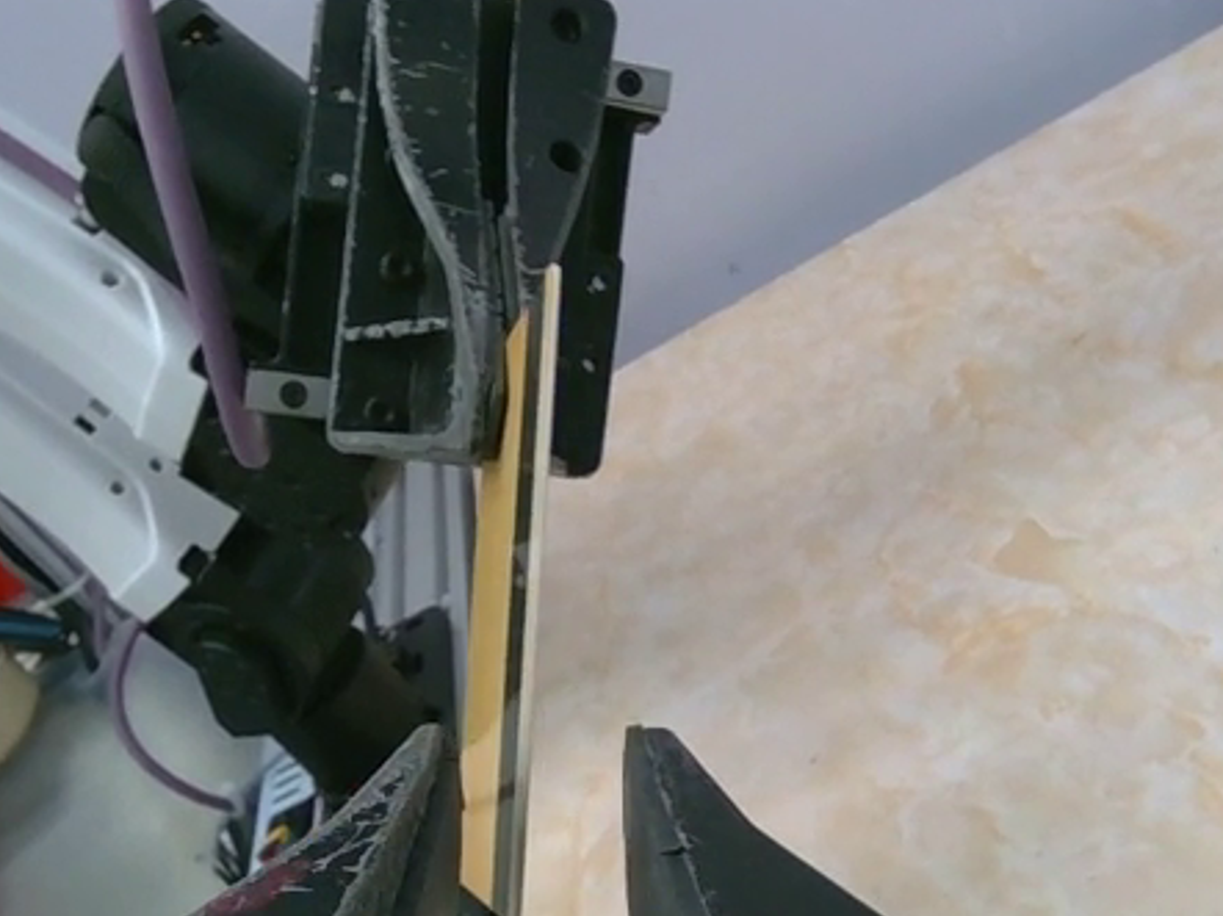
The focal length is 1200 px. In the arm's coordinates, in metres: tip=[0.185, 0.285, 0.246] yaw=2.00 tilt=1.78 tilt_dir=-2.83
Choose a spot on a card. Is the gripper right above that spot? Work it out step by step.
Card: at (507, 610)
Going straight down, the gripper lands: below the image
Gap right in the image ~ -0.005 m
Gap up in the image ~ 0.028 m
Image right, in the arm's axes = (cos(yaw), sin(yaw)) = (cos(2.00), sin(2.00)) = (-0.416, 0.909)
Image up, in the arm's axes = (-sin(yaw), cos(yaw)) = (-0.909, -0.416)
Move = gap right * image right + gap up * image up = -0.005 * (-0.416, 0.909) + 0.028 * (-0.909, -0.416) = (-0.023, -0.016) m
Target = tip + move = (0.185, 0.285) + (-0.023, -0.016) = (0.162, 0.269) m
Length of the move = sqrt((-0.023)**2 + (-0.016)**2) = 0.028 m
Lined up (within 0.02 m)? 0.028 >= 0.02, so no
